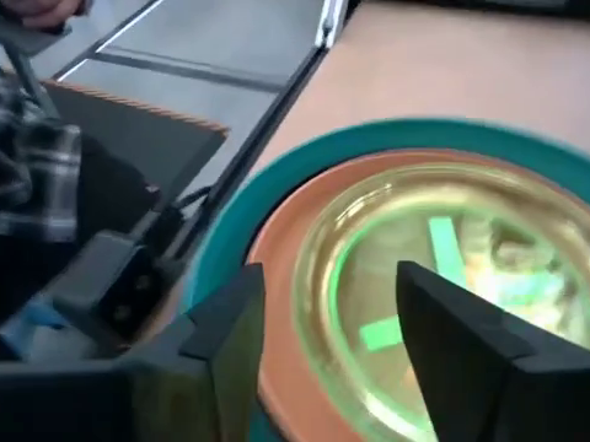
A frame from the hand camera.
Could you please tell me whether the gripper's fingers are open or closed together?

The gripper's fingers are open, with a gap between them.

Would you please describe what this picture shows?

A black gripper is held over a stack of round, colourful plates on a pale tabletop, with bright green strips visible in the top plate and part of a person in plaid at the left.

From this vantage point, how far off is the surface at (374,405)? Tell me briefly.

Roughly 152 millimeters.

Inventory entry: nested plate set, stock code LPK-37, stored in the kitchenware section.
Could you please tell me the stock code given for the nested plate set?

The stock code for the nested plate set is LPK-37.

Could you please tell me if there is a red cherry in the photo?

No, there is no red cherry in the photo.

